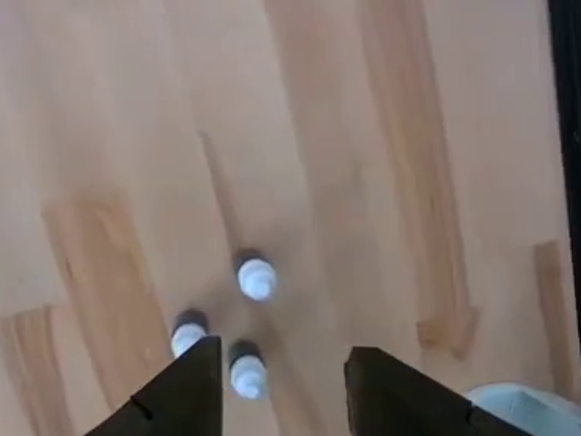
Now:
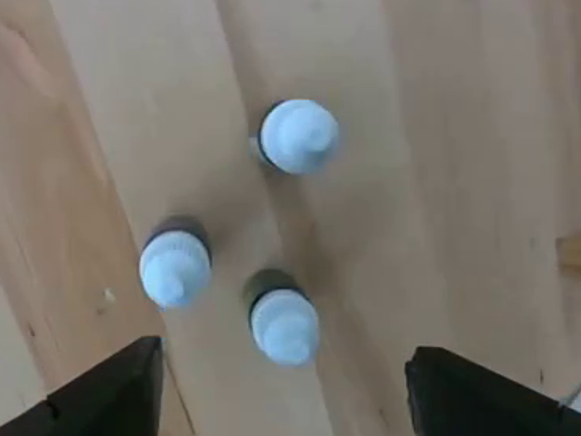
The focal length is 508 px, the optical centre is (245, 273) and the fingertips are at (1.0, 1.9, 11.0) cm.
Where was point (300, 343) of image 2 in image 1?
[254, 387]
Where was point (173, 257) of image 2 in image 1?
[189, 336]
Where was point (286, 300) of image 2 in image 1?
[250, 361]
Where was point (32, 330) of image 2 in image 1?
[102, 372]
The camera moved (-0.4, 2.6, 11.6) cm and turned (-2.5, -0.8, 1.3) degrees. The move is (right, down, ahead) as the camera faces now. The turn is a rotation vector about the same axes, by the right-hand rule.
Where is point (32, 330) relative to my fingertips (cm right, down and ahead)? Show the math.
Same point in image 1: (102, 372)
Lens distortion: small
With the camera's turn undone = (102, 372) rotated by (2.5, 0.8, -1.3) degrees = (113, 352)
Shift in x = 113 − 32 = 81 px
Pixels from centre = 113 − 245 = -132 px
Depth = (focal length × move right − pixels from centre × move ahead) / shift = (508 × (-0.4) − (-132) × 11.6) / 81 = (-203.2 − (-1531.2)) / 81 = 1328 / 81 = 16.4 cm
Right of the camera = (x − centre x) × depth / focal length = (32 − 245) × 16.4 / 508 = -6.9 cm
Down from the camera = (y − centre y) × depth / focal length = (330 − 273) × 16.4 / 508 = 1.8 cm
From the fingertips = (right, down, depth) − fingertips = (-6.9, 1.8, 16.4) − (1.0, 1.9, 11.0) = (-7.9, -0.1, 5.4) cm
Would closing now pinch that exact spot? no
